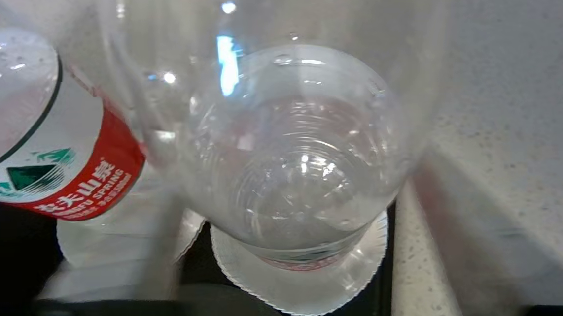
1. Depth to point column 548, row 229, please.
16.7 centimeters
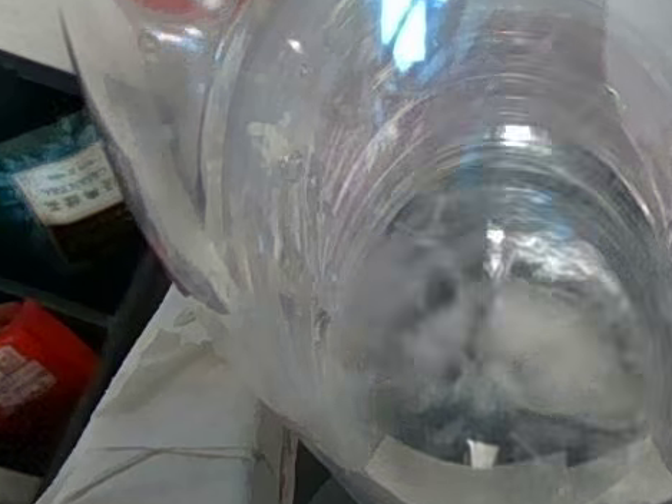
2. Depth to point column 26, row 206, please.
33.0 centimeters
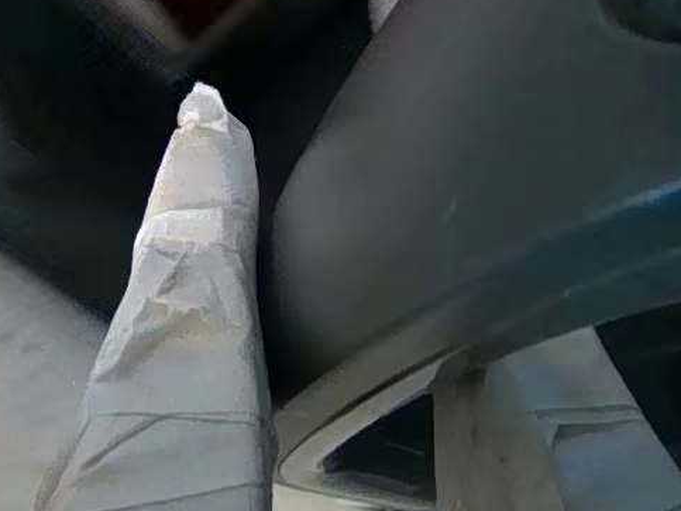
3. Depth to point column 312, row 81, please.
32.3 centimeters
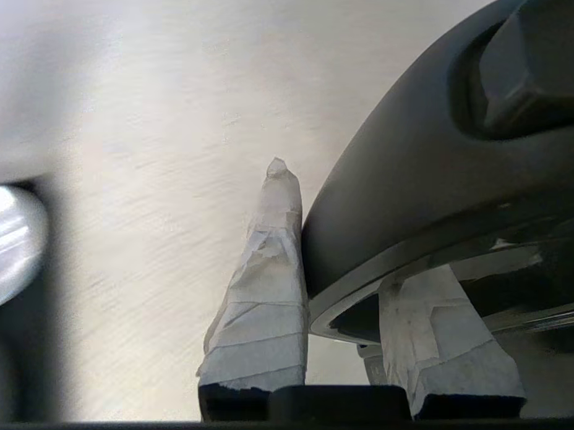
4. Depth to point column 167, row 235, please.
29.4 centimeters
